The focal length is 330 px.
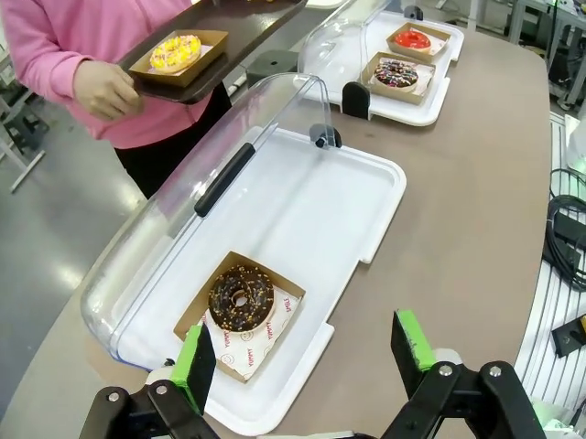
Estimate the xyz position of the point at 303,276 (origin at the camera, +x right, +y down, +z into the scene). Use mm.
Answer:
(16, 74, 462)

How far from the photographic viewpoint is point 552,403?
1.306 ft

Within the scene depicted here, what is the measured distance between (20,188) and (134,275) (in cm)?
298.8

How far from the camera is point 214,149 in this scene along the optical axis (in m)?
0.364

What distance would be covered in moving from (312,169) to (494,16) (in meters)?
3.583

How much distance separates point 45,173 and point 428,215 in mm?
2927

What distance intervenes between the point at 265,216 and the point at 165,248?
24.4cm

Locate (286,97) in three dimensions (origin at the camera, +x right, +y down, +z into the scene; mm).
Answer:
(-7, -157, 390)

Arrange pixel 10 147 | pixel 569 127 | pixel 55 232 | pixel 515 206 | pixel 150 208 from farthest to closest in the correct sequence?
pixel 10 147 → pixel 55 232 → pixel 569 127 → pixel 515 206 → pixel 150 208

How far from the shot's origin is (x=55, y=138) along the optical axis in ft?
8.156

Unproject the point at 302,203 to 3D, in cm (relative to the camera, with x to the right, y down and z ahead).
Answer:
(1.7, -3.2, 52.5)

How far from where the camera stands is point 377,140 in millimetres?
577

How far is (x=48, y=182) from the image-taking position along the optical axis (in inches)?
85.14

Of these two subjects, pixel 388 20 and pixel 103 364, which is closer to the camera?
pixel 103 364

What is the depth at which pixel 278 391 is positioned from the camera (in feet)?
1.248

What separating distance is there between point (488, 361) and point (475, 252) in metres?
0.163

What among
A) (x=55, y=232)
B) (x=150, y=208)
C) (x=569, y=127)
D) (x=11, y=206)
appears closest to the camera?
(x=150, y=208)

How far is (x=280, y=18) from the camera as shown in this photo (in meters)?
0.509

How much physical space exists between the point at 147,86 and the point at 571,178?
0.969 meters

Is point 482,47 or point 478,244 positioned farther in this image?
point 482,47

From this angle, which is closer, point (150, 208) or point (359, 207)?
point (150, 208)

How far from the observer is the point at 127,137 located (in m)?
0.691

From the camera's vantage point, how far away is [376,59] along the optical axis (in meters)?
0.668
